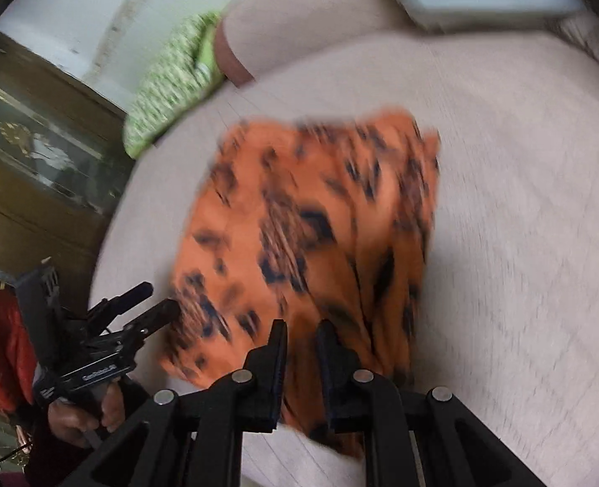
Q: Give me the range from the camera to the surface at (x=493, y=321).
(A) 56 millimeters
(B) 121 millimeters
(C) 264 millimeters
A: (B) 121 millimeters
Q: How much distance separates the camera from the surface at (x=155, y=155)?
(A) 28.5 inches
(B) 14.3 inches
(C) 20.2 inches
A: (A) 28.5 inches
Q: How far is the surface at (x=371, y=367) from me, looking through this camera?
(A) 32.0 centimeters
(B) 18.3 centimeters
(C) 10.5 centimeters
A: (C) 10.5 centimeters
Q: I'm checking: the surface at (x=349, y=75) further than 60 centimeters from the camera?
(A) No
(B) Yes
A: (A) No
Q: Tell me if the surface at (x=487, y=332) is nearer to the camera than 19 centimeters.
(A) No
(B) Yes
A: (B) Yes
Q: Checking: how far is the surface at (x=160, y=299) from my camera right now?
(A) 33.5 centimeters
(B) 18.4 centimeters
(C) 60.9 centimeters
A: (A) 33.5 centimeters
